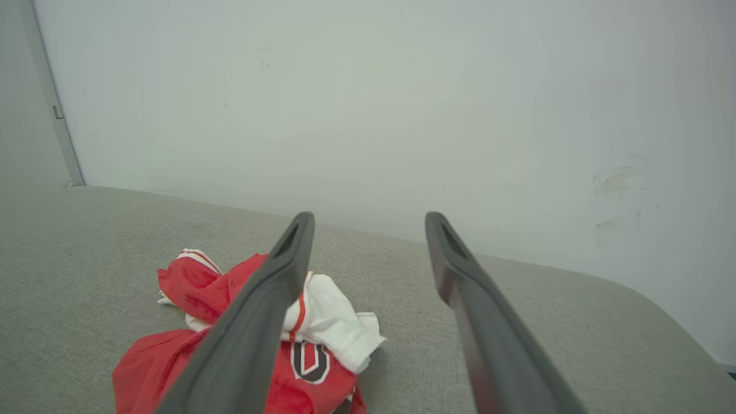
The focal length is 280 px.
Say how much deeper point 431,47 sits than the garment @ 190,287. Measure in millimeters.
287

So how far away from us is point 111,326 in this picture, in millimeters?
243

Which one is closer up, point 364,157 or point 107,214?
point 107,214

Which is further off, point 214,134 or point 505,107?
point 214,134

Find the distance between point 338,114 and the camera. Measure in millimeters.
590

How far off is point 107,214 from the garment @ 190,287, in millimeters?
344

